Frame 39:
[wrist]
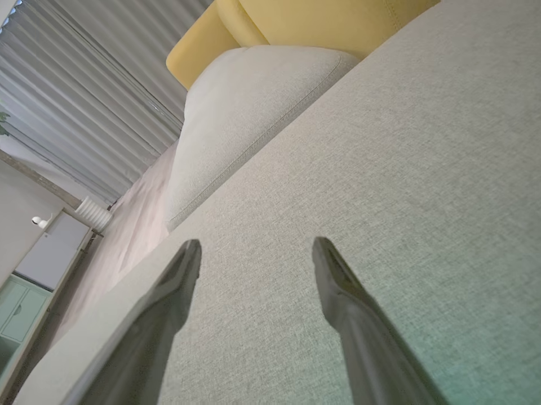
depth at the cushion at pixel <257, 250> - 0.23 m
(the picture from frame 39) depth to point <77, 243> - 2.53 m
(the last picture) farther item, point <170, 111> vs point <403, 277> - point <170, 111>
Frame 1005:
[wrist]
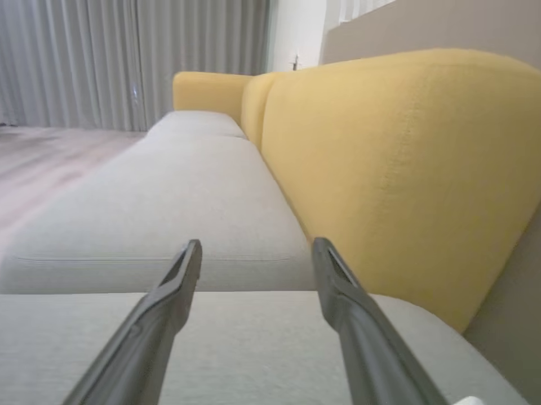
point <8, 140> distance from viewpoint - 2.41 m
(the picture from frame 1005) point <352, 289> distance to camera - 0.08 m
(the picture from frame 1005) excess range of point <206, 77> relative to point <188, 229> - 2.02 m
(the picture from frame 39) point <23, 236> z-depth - 2.49 m
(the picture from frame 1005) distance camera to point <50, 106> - 3.07 m
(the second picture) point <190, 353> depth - 0.24 m
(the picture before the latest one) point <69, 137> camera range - 3.40 m
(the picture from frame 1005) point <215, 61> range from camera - 3.22 m
